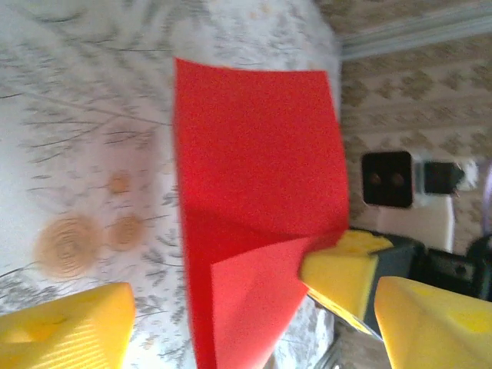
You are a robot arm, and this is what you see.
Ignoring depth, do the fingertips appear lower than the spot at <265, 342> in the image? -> No.
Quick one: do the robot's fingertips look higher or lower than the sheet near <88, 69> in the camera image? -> The robot's fingertips are lower in the camera image.
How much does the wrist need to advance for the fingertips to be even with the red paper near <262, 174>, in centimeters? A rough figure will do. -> Still 7 centimeters.
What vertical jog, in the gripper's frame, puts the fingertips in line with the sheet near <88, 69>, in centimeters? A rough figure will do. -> You'd move 5 centimeters up.
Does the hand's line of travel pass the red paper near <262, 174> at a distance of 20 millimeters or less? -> yes
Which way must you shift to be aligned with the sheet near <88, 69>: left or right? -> Left, I think.
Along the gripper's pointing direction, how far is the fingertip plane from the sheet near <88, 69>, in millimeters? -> 146 millimeters ahead.
